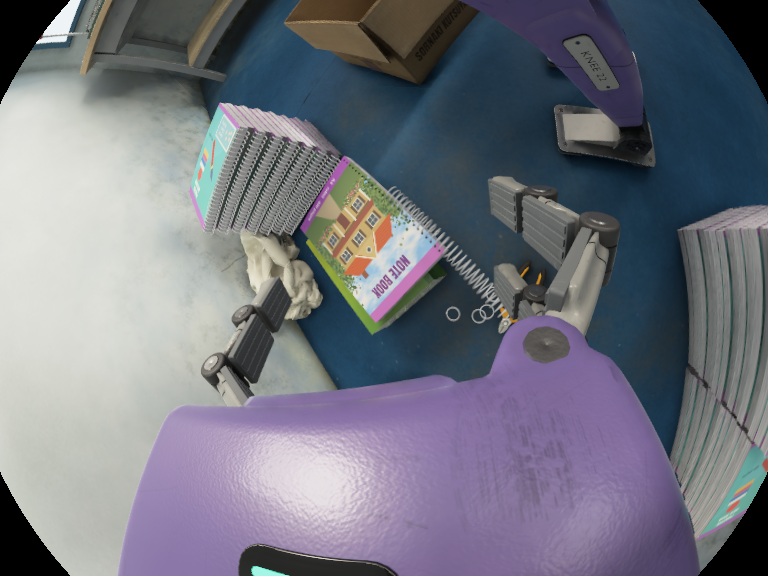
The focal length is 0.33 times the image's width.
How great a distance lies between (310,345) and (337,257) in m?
0.37

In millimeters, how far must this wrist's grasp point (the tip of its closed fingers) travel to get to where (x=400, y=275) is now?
307

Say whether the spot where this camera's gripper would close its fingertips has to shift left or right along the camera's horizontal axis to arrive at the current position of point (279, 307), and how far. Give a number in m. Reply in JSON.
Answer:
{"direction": "left", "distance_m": 0.062}

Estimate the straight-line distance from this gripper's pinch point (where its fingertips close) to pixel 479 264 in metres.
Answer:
0.38

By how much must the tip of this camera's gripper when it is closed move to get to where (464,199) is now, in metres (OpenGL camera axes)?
(0.157, 0.160, -0.320)

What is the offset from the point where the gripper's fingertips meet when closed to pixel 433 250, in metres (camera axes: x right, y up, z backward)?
(0.080, 0.048, -0.266)

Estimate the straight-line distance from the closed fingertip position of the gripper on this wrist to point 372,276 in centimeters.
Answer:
33.7

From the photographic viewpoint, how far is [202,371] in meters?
0.09

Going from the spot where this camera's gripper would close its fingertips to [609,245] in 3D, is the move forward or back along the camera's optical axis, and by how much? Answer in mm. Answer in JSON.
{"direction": "back", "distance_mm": 91}

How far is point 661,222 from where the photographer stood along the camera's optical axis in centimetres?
26.2

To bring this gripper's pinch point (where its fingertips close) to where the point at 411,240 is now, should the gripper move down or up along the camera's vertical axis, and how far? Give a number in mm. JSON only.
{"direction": "up", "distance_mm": 67}

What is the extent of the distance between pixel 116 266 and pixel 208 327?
1.073 feet

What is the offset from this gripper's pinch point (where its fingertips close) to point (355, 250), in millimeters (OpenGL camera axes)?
(-56, 59, -346)

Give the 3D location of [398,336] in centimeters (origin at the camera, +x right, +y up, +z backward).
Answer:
(3.4, -11.5, -59.9)

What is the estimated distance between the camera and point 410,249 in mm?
433

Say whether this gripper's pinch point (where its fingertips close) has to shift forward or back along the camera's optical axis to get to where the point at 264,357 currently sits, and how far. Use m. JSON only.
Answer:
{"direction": "back", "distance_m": 0.030}

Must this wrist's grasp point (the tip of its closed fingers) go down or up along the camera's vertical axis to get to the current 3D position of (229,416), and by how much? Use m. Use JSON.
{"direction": "down", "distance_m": 0.035}

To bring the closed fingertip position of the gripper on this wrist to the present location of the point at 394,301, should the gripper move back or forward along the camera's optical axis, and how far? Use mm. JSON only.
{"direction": "forward", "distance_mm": 320}

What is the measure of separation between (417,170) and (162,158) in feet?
3.31

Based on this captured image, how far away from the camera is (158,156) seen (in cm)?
64.8
